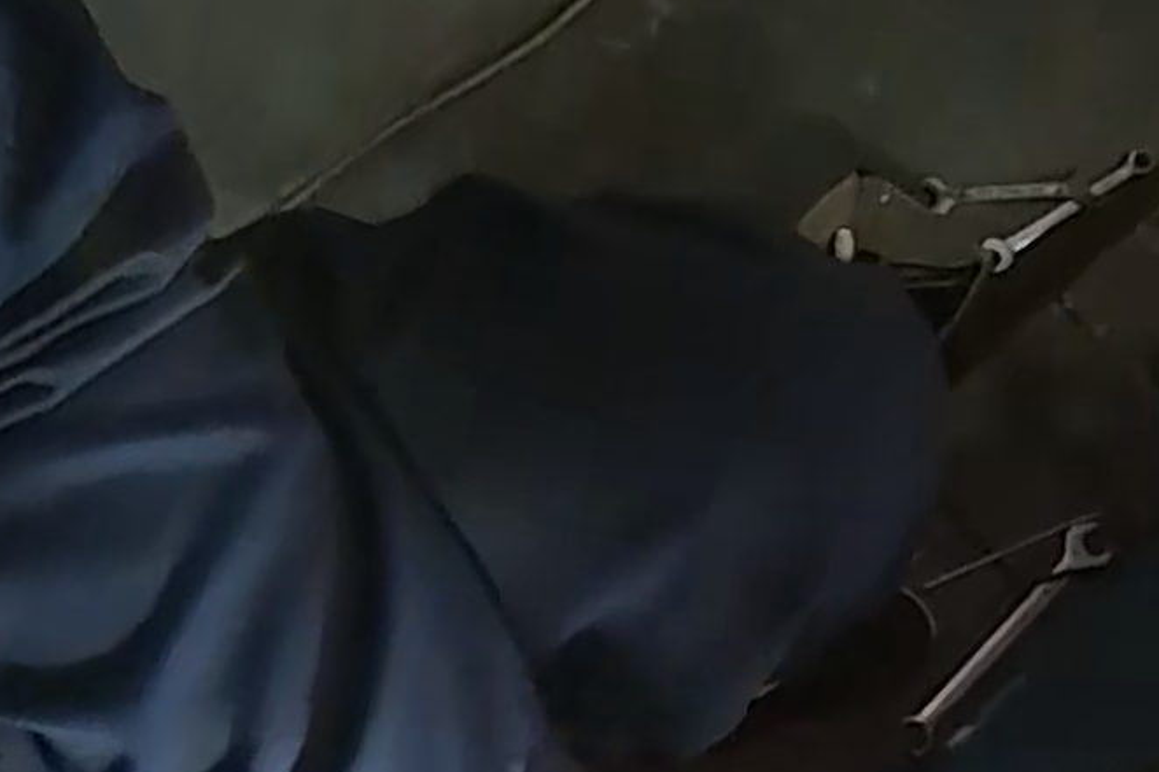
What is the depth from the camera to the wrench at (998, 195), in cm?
106.5
